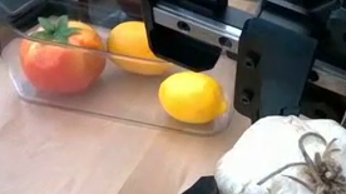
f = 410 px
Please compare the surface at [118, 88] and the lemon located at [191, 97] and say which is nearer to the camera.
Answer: The lemon located at [191, 97].
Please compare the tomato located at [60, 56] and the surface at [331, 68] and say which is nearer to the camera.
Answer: The surface at [331, 68].
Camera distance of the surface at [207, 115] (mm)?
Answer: 402mm.
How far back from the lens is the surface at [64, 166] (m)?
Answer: 0.386m.
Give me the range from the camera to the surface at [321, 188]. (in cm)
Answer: 8.6cm.
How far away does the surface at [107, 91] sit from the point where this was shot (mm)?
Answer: 462mm.
